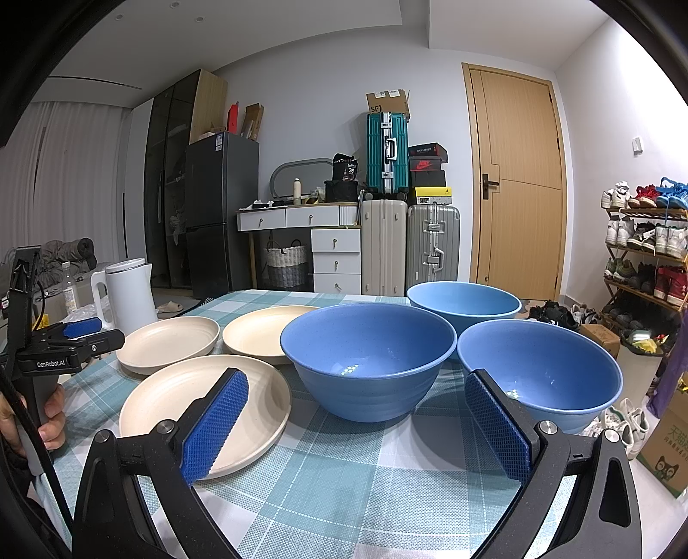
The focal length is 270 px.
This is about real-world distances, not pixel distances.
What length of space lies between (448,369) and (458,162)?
6.754 feet

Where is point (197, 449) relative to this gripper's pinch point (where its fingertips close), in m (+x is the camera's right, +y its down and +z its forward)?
(-0.048, 0.010, -0.072)

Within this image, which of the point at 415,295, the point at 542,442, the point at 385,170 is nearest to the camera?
the point at 542,442

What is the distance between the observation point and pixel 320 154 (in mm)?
1994

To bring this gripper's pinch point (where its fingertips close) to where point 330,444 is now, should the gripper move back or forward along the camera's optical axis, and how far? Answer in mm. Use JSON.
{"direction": "forward", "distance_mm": 68}

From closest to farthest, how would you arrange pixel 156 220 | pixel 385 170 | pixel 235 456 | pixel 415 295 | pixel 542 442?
1. pixel 542 442
2. pixel 235 456
3. pixel 415 295
4. pixel 385 170
5. pixel 156 220

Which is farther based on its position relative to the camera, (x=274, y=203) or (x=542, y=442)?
(x=274, y=203)

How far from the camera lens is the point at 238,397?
0.295 feet

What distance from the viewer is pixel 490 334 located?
0.792 ft

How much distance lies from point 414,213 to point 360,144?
873 millimetres

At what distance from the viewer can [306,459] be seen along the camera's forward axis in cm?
17.9

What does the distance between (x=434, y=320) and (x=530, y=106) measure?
269.2cm

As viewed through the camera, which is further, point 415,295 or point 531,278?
point 531,278

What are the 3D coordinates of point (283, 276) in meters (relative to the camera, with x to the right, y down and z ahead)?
(-0.528, -0.120, 1.853)

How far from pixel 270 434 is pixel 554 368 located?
27.6 centimetres

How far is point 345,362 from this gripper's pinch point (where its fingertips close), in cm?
17.0

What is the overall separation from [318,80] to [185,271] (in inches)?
85.43

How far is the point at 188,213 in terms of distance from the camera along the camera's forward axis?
73.32 inches

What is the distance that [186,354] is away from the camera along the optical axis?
1.072 feet

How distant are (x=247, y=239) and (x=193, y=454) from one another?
2221mm

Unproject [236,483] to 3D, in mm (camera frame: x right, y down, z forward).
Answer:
(-90, 142, 142)

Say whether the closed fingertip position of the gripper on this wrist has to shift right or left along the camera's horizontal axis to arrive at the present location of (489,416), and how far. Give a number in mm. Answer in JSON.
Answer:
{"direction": "right", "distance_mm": 45}

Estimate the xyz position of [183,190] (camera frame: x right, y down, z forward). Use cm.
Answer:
(-157.5, -93.3, 187.2)

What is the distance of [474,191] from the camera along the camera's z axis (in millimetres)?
1889

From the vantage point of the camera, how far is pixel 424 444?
0.195 meters

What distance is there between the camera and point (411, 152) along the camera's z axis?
1647mm

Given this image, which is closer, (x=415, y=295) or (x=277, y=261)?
(x=415, y=295)
